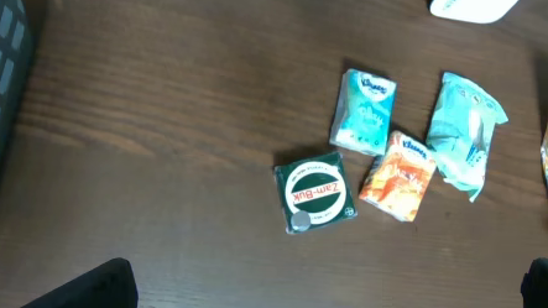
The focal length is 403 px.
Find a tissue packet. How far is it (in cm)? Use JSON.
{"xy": [363, 112], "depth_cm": 37.7}
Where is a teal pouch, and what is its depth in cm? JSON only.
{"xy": [464, 139], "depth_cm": 38.7}
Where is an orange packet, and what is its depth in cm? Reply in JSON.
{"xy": [397, 175], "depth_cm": 37.5}
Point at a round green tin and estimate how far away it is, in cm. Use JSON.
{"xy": [317, 192], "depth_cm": 36.3}
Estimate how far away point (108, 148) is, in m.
0.354
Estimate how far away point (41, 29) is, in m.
0.360
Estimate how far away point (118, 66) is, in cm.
36.9
